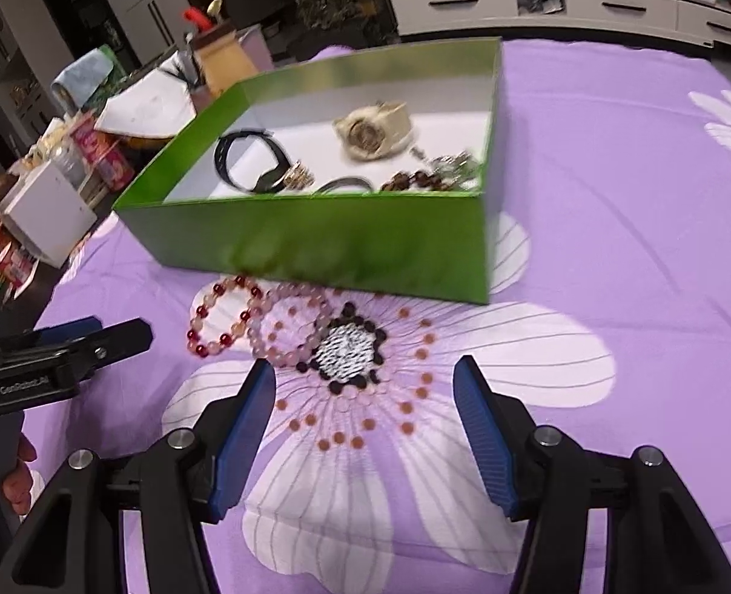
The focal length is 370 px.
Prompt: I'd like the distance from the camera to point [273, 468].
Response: roughly 17.1 cm

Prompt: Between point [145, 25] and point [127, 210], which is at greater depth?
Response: point [145, 25]

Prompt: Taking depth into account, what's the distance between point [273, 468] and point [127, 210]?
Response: roughly 21.0 cm

